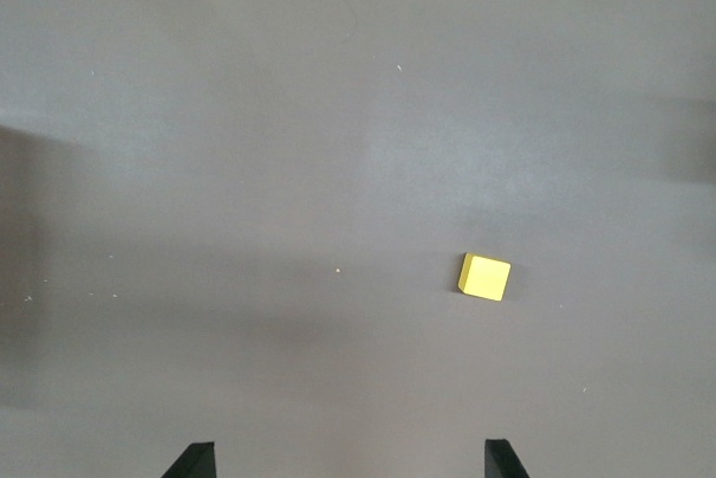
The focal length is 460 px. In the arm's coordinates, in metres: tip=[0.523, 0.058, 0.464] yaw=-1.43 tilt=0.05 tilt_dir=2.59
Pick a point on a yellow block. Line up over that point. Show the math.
Yellow block: at (485, 275)
Going straight down, the gripper lands at: (380, 273)
Offset right in the image: about 0.134 m
Offset up in the image: about 0.003 m
Image right, in the arm's axes = (cos(yaw), sin(yaw)) = (cos(-1.43), sin(-1.43)) = (0.140, -0.990)
Image up, in the arm's axes = (-sin(yaw), cos(yaw)) = (0.990, 0.140)
Move = offset right * image right + offset up * image up = 0.134 * (0.140, -0.990) + 0.003 * (0.990, 0.140) = (0.022, -0.132) m
Target = tip + move = (0.523, 0.058) + (0.022, -0.132) = (0.545, -0.074) m
Length of the move = sqrt(0.022^2 + (-0.132)^2) = 0.134 m
Lined up before moving (within 0.02 m)? 0.134 >= 0.02, so no
